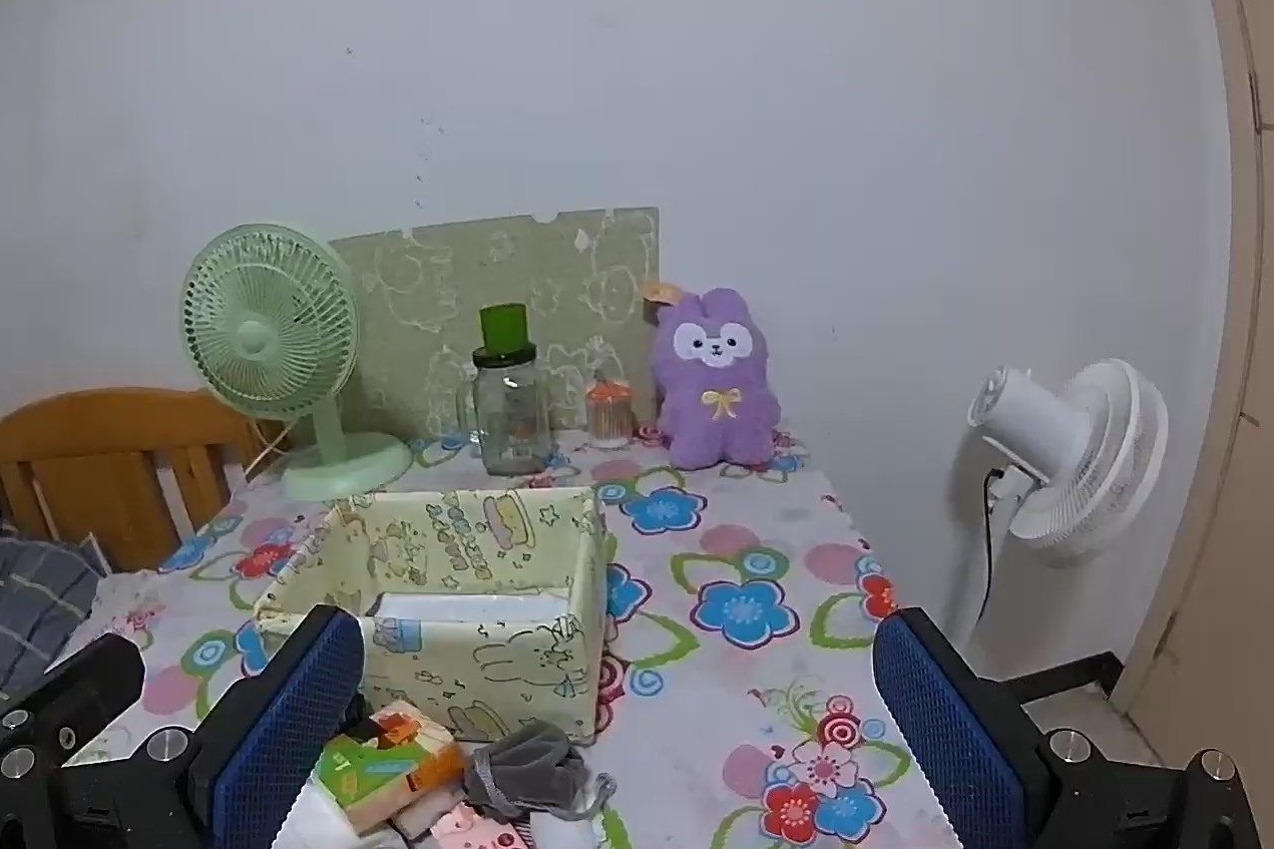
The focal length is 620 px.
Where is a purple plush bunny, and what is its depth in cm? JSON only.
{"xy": [719, 407], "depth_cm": 66.6}
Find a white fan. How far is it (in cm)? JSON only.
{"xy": [1086, 452], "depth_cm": 60.2}
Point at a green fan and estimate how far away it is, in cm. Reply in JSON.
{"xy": [268, 299], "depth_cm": 53.3}
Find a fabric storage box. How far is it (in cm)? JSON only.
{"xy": [484, 666], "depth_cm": 30.3}
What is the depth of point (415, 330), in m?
0.782
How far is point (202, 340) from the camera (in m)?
0.556
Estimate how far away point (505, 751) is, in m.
0.281
